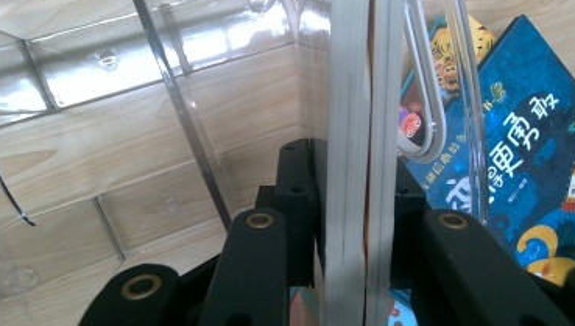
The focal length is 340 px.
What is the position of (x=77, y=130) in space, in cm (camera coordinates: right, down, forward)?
(-12.9, -2.0, 21.1)

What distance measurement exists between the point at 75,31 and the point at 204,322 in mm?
215

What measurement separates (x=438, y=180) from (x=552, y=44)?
16.4cm

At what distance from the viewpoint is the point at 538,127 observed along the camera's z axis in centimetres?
24.9

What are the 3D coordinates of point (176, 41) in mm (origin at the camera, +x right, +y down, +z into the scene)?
(-69, -76, 215)

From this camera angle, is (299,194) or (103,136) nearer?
(299,194)

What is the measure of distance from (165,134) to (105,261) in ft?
0.306

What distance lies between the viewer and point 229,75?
0.225m

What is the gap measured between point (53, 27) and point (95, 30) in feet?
0.072

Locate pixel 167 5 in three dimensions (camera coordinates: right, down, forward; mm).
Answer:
(-73, -97, 210)

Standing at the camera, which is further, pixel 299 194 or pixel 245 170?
pixel 245 170

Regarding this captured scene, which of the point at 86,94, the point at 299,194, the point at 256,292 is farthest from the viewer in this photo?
the point at 86,94

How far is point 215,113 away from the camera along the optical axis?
227mm

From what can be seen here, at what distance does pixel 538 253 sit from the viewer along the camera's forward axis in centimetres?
26.9

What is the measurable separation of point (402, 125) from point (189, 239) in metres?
0.169

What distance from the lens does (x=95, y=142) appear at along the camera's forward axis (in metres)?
0.215

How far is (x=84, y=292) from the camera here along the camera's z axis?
0.228 m

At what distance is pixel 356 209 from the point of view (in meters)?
0.072

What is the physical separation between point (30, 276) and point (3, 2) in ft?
0.537

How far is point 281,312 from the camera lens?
2.03 inches

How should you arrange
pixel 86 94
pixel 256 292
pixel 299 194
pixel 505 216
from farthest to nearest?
pixel 505 216, pixel 86 94, pixel 299 194, pixel 256 292

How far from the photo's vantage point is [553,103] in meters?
0.249

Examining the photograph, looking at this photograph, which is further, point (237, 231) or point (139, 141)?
point (139, 141)
